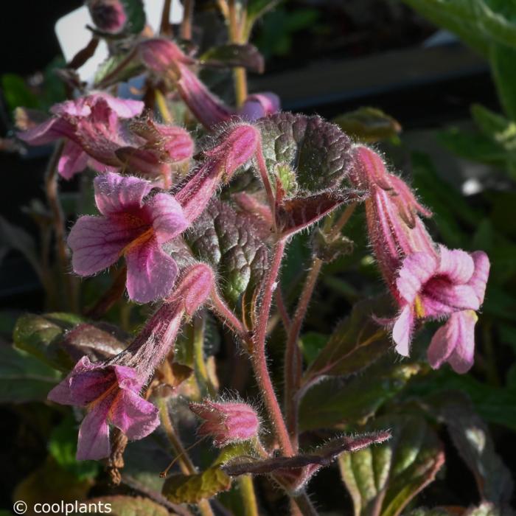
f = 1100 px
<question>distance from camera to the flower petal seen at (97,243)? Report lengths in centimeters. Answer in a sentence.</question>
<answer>Relative to the camera, the flower petal seen at (97,243) sits at a depth of 23.0 centimeters.</answer>
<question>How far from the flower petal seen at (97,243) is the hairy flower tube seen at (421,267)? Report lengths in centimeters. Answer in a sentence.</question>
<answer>The distance of the hairy flower tube seen at (421,267) from the flower petal seen at (97,243) is about 7.0 centimeters.</answer>
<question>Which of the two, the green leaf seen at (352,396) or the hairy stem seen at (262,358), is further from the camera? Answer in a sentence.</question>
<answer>Of the pair the green leaf seen at (352,396) and the hairy stem seen at (262,358), the one farther out is the green leaf.</answer>
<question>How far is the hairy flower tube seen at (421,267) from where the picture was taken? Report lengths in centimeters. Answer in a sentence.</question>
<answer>The estimated depth of the hairy flower tube seen at (421,267) from the camera is 23.7 centimeters.</answer>
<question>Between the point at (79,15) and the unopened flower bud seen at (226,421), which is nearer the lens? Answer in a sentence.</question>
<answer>In the depth comparison of the unopened flower bud seen at (226,421) and the point at (79,15), the closer one is the unopened flower bud seen at (226,421).</answer>
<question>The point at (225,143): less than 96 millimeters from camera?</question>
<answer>No.</answer>
